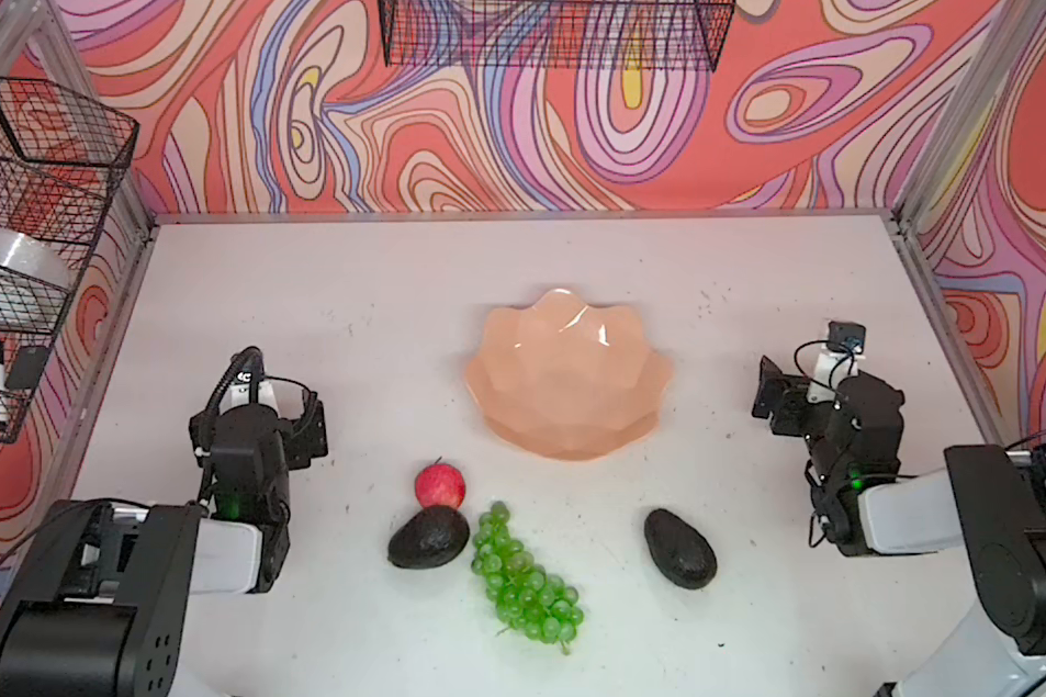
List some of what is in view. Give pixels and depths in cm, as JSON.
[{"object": "dark avocado", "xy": [430, 537], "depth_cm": 85.4}, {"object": "green fake grape bunch", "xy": [542, 606], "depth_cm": 82.2}, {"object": "silver tape roll", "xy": [46, 263], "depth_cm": 75.3}]
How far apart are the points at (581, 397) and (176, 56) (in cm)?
69.4
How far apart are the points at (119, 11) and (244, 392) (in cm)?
53.8
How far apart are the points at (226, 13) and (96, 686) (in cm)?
82.0
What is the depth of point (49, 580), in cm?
47.8
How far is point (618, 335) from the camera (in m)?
1.058
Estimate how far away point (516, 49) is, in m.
1.075
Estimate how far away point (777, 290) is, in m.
1.153
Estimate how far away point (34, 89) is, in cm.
83.8
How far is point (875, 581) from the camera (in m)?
0.883
